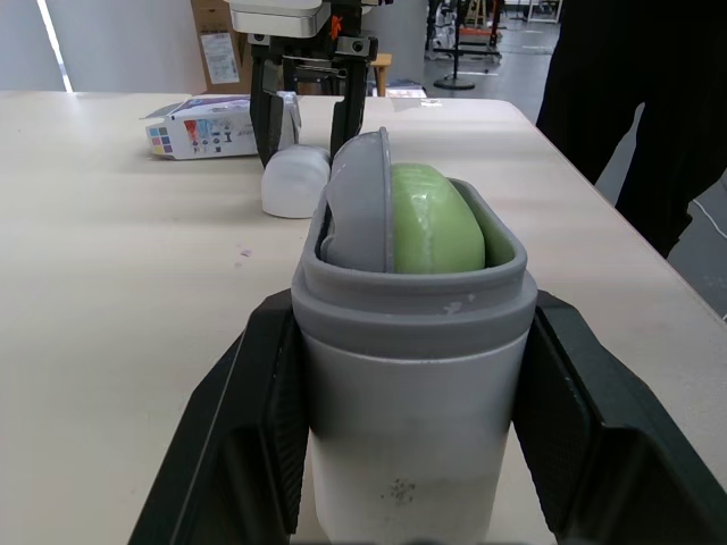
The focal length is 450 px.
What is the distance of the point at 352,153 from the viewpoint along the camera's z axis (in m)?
0.08

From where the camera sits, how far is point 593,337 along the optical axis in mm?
71

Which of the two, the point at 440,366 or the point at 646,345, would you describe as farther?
the point at 646,345

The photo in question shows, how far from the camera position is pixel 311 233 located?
8.1cm

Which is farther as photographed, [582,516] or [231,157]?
[231,157]

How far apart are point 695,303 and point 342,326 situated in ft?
0.63

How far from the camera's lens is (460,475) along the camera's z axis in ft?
0.26

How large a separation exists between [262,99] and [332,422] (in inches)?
9.08

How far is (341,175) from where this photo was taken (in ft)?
0.25

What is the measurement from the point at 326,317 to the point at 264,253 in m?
0.15

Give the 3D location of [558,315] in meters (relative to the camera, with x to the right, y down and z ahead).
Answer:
(0.033, 0.008, 0.076)

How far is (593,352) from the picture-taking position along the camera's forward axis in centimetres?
6.8

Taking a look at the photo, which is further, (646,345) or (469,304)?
(646,345)

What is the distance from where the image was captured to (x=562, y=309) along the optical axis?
7.7 cm

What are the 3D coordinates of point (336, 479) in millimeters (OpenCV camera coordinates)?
(-5, 39, 83)

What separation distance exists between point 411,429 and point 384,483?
0.046ft

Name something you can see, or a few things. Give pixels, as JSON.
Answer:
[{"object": "standing person", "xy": [613, 68]}, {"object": "cardboard box", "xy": [210, 39]}]

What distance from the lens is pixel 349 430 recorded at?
0.247 feet
